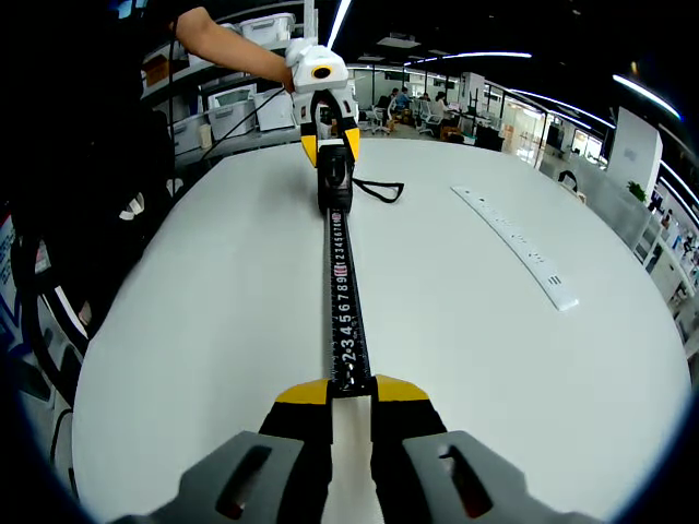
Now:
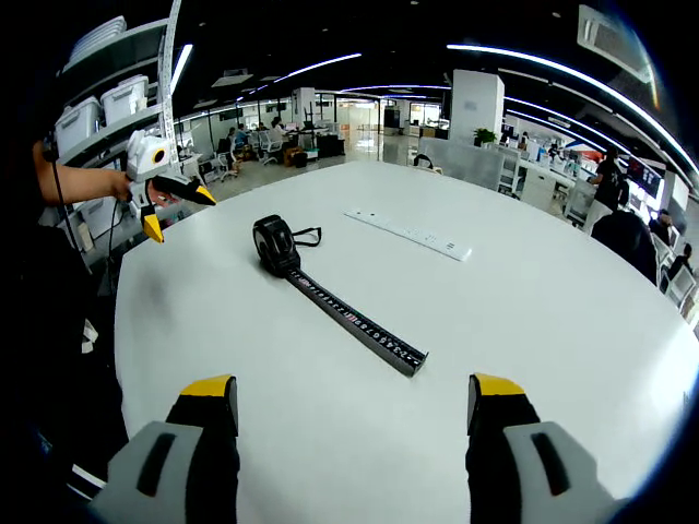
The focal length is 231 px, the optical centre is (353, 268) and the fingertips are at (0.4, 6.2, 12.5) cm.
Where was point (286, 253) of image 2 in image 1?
[336, 191]
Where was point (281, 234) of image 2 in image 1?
[334, 164]
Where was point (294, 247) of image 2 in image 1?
[349, 187]
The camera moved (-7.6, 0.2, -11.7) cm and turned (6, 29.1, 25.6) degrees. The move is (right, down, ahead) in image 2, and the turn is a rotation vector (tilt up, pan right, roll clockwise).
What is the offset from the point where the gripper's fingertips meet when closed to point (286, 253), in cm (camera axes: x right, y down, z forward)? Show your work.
Same point in image 1: (336, 191)
Lens distortion: small
With the camera's turn undone = (336, 191) rotated by (-6, -29.1, -25.6) degrees = (172, 250)
Disparity in x = 172 - 286 = -114 px
Pixels from centre = 172 - 353 = -181 px
Depth = (focal length * move right - pixels from centre * move ahead) / disparity = (231 * (-7.6) - (-181) * (-11.7)) / (-114) = (-1755.6 - 2117.7) / (-114) = -3873.3 / (-114) = 34.0 cm
Right of the camera ≈ -10.2 cm
Down from the camera ≈ -2.3 cm
From the fingertips = (right, down, depth) - fingertips = (-10.2, -2.3, 34.0) - (0.4, 6.2, 12.5) = (-10.6, -8.5, 21.5) cm
Would closing now pinch that exact spot? no
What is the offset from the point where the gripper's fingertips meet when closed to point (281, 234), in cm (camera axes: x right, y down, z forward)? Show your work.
Same point in image 1: (334, 164)
Lens distortion: small
With the camera's turn undone = (334, 164) rotated by (-6, -29.1, -25.6) degrees = (155, 221)
Disparity in x = 155 - 281 = -126 px
Pixels from centre = 155 - 353 = -198 px
Depth = (focal length * move right - pixels from centre * move ahead) / disparity = (231 * (-7.6) - (-198) * (-11.7)) / (-126) = (-1755.6 - 2316.6) / (-126) = -4072.2 / (-126) = 32.3 cm
Right of the camera ≈ -10.6 cm
Down from the camera ≈ -5.1 cm
From the fingertips = (right, down, depth) - fingertips = (-10.6, -5.1, 32.3) - (0.4, 6.2, 12.5) = (-11.0, -11.3, 19.8) cm
Would closing now pinch that exact spot? no
